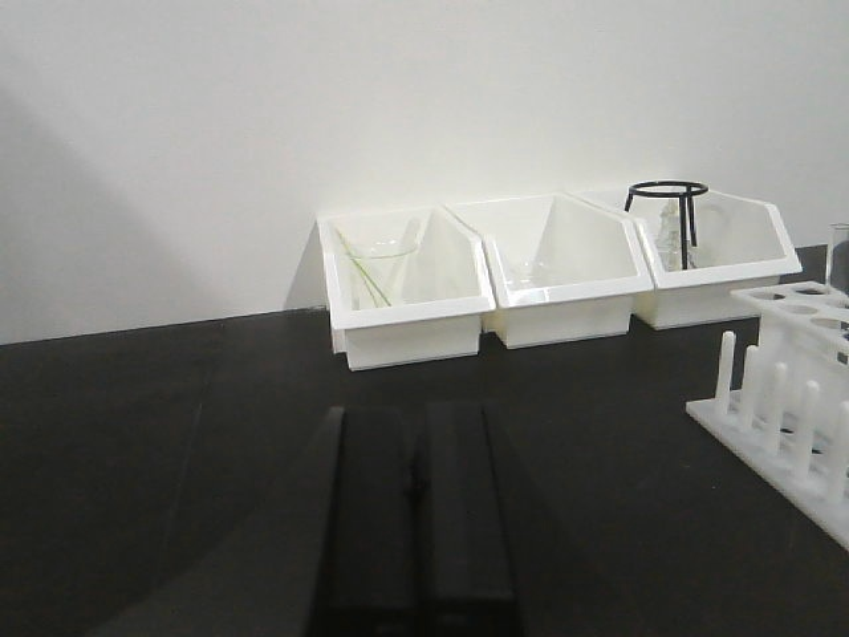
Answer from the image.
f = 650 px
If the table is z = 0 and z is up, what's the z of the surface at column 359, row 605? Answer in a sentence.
Measured up from the table, the surface at column 359, row 605 is at 8.4 in.

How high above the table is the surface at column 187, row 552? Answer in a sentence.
The surface at column 187, row 552 is 0.0 in above the table.

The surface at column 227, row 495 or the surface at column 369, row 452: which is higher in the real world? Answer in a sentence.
The one that's higher is the surface at column 369, row 452.

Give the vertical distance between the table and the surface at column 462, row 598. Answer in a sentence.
Measured up from the table, the surface at column 462, row 598 is at 8.5 in.

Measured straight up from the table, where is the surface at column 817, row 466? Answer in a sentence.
Relative to the table, the height of the surface at column 817, row 466 is 0.7 in.

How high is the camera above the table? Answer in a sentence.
The lens's height over the table is 10.6 in.

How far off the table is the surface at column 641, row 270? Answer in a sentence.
Measured up from the table, the surface at column 641, row 270 is at 2.7 in.

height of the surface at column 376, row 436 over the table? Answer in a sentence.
Relative to the table, the height of the surface at column 376, row 436 is 8.5 in.

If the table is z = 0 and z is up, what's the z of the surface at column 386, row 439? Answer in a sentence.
Measured up from the table, the surface at column 386, row 439 is at 8.4 in.

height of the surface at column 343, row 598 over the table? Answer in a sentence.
Relative to the table, the height of the surface at column 343, row 598 is 8.4 in.

